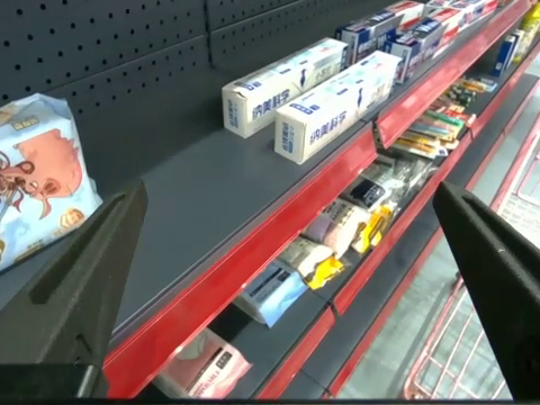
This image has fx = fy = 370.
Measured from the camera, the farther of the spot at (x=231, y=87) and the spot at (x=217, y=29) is the spot at (x=217, y=29).
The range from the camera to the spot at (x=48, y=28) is 43 centimetres.
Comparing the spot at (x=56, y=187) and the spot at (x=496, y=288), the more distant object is the spot at (x=56, y=187).
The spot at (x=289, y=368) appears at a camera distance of 68 centimetres.
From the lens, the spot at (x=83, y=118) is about 49 centimetres away.
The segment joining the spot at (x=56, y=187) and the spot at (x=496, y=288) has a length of 31 centimetres.
